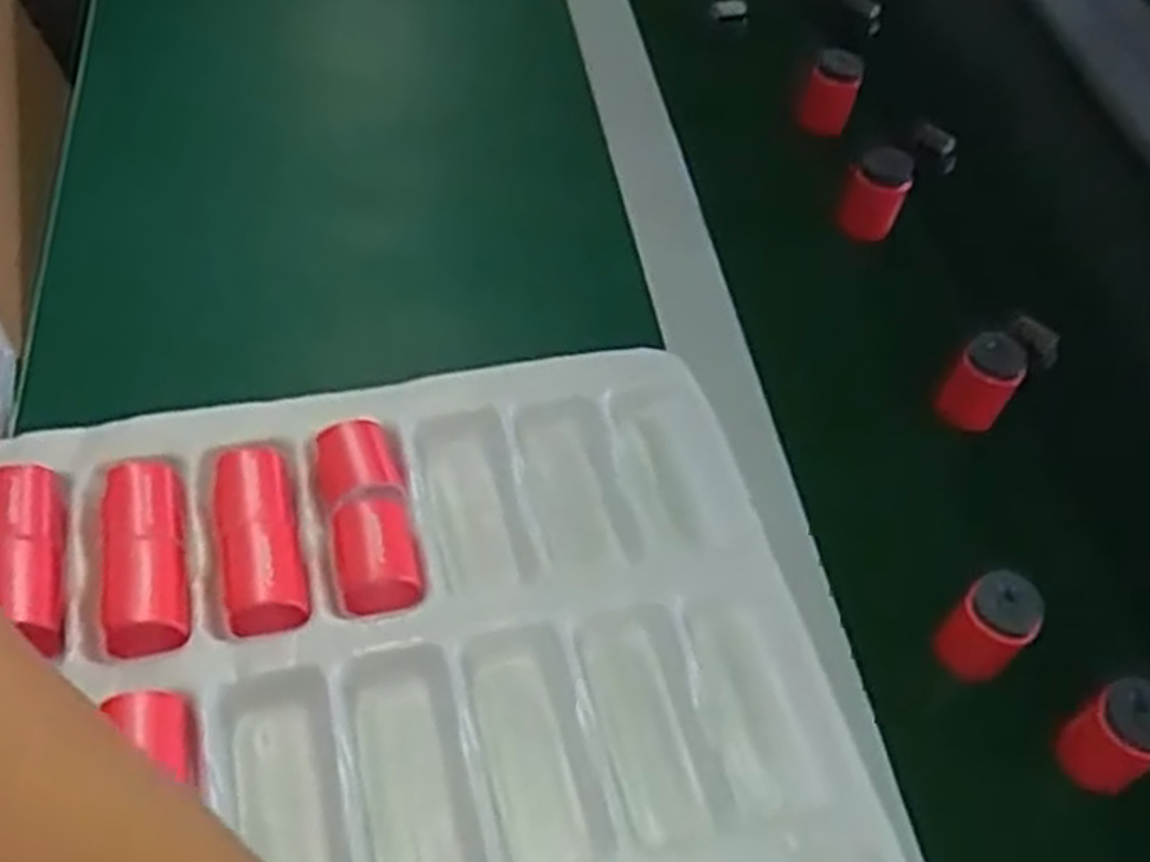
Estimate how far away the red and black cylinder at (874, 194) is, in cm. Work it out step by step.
Endpoints: (894, 147), (852, 240)
Physical span ≈ 5.7 cm
Span in the image = √((894 − 852)² + (240 − 147)²) = 102 px
Focal length ≈ 1090 px
Depth = focal length × physical span ÷ span in the image = 1090 × 5.7 ÷ 102 = 60.9 cm
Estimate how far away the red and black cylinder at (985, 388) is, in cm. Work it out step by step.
Endpoints: (1012, 336), (949, 427)
Physical span ≈ 5.4 cm
Span in the image = √((1012 − 949)² + (427 − 336)²) = 111 px
Depth = focal length × physical span ÷ span in the image = 1090 × 5.4 ÷ 111 = 53.0 cm
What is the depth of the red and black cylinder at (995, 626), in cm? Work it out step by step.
Endpoints: (1028, 580), (950, 675)
Physical span ≈ 5.0 cm
Span in the image = √((1028 − 950)² + (675 − 580)²) = 123 px
Depth = focal length × physical span ÷ span in the image = 1090 × 5.0 ÷ 123 = 44.3 cm
